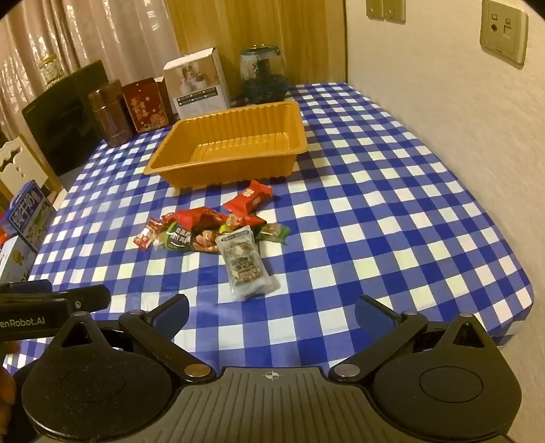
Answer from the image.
When the point at 302,404 and the point at 99,167 are compared by distance to the camera, the closer is the point at 302,404.
When the point at 102,313 and the point at 316,347 are compared by distance to the camera, the closer is the point at 316,347.
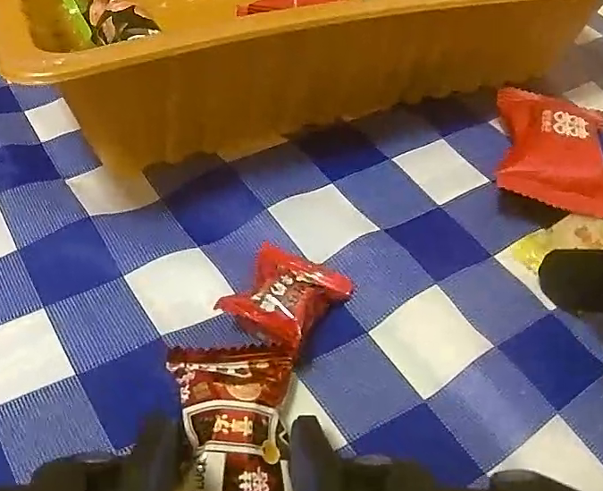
When the point at 593,81 and the point at 202,408 are compared by distance to the camera, the closer is the point at 202,408.
When the point at 39,283 and the point at 261,164 are compared by distance to the camera, the closer is the point at 39,283.
